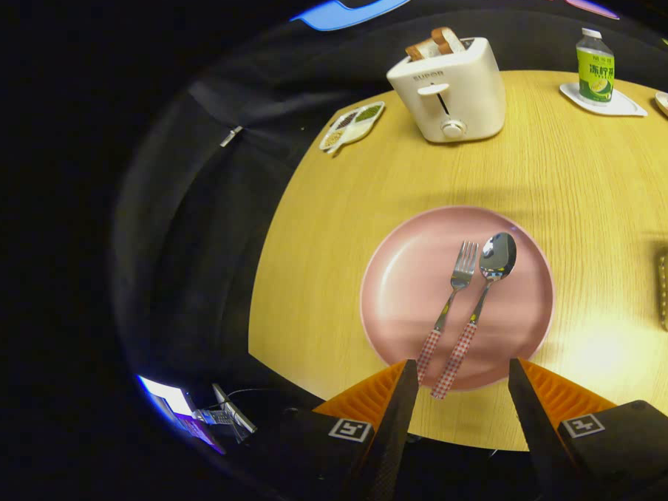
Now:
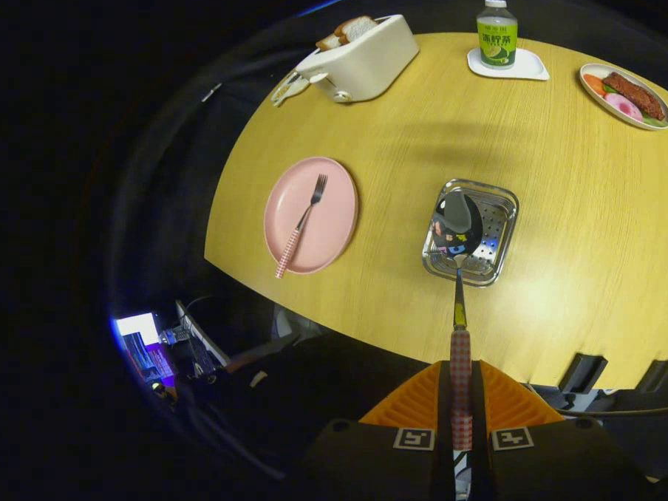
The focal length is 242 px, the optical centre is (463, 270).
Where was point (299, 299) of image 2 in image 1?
[446, 424]
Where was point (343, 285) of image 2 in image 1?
hidden
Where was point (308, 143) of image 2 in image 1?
[407, 198]
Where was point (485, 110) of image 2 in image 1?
[626, 151]
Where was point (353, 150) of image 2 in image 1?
[497, 202]
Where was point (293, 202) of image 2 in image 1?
[412, 281]
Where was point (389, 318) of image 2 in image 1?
hidden
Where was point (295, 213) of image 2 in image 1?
[420, 297]
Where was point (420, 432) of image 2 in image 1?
on the gripper
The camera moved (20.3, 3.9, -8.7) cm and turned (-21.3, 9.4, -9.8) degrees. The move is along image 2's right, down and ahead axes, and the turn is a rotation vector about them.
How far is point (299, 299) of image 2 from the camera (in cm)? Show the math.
Match in image 1: (446, 424)
Lens distortion: too large to triangulate
Depth ≈ 35.3 cm
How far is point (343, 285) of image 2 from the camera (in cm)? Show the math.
Match in image 1: hidden, so can't triangulate
Depth ≈ 34.0 cm
